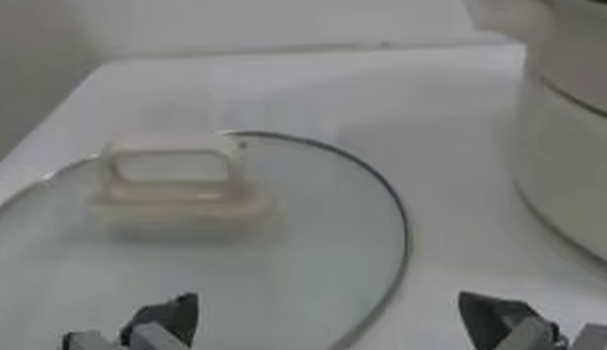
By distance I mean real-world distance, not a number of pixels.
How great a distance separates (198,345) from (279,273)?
0.07m

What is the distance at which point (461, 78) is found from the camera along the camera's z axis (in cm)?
62.8

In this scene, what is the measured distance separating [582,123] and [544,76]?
0.04m

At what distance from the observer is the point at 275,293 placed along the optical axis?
365mm

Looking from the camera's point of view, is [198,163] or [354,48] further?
[354,48]

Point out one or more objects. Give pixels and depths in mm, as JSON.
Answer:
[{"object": "cover", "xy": [176, 260], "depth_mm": 398}]

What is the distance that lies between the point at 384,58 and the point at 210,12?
199mm

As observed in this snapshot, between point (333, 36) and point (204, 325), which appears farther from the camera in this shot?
point (333, 36)

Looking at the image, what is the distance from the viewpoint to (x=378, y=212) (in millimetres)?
427

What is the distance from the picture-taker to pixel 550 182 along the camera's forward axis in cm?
37.7

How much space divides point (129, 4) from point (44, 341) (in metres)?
0.47

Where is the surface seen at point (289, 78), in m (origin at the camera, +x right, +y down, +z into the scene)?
(-0.015, -0.099, 0.658)

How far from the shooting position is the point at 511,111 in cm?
55.4

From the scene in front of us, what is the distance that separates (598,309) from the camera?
339 millimetres

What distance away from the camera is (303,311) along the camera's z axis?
35.3 centimetres

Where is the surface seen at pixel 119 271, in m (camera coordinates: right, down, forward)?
(-0.111, 0.058, 0.391)

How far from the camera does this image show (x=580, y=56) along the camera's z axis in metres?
0.33

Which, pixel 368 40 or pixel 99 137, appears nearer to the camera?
pixel 99 137
